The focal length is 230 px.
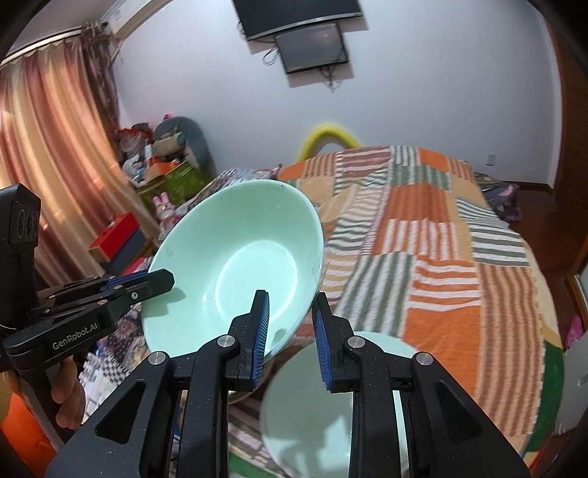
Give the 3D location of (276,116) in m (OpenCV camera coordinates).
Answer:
(-0.073, -0.859, 1.350)

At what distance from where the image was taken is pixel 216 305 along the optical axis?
6.81 inches

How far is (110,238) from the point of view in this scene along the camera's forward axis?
2.607 feet

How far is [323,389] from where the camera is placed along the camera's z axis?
22.4cm

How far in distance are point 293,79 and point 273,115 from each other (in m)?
0.292

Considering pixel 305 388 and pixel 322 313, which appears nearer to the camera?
pixel 322 313

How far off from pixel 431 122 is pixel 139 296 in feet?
5.404

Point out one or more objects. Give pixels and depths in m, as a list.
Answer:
- mint-green bowl [239, 265]: 0.182 m
- pale green dish [312, 404]: 0.210 m

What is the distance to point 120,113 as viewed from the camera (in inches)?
55.32

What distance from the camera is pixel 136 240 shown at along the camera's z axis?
94.0 cm

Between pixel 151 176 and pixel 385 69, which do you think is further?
pixel 151 176

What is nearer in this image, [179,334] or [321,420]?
[179,334]

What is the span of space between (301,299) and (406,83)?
1.506 metres

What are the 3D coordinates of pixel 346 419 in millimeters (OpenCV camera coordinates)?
(63, 188, 185)

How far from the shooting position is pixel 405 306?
0.919 feet

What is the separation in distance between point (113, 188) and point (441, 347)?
1.904 meters

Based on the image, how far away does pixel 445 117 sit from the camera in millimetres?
1041

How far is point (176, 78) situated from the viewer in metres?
1.228
